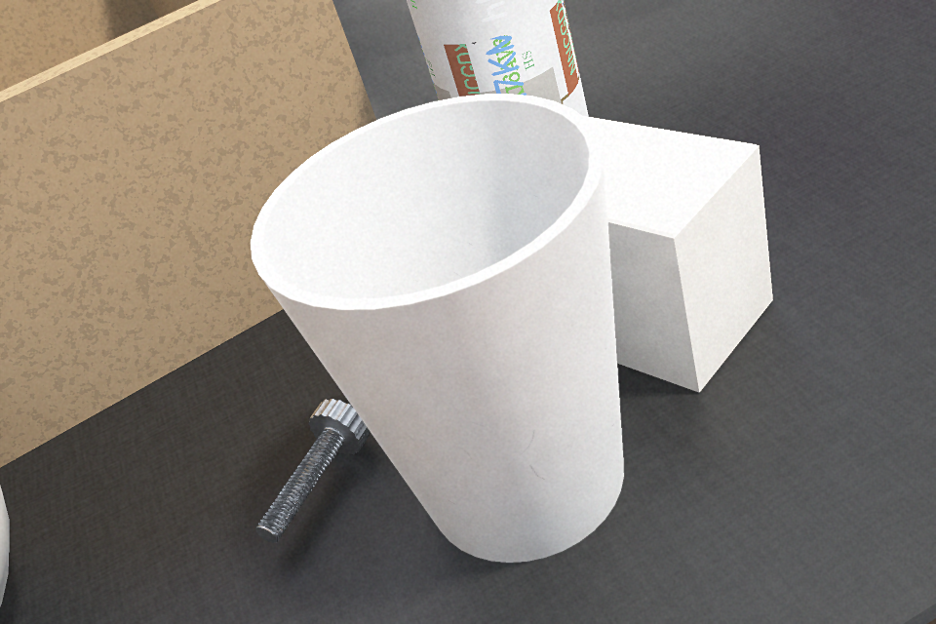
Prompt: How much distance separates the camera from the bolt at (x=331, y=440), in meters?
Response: Approx. 0.305 m

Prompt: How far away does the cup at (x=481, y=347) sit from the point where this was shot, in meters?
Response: Approx. 0.202 m

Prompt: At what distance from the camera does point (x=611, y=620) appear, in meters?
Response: Approx. 0.244 m

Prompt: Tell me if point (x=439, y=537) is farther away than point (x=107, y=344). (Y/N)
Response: N

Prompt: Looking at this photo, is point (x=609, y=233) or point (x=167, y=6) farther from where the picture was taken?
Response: Point (x=167, y=6)

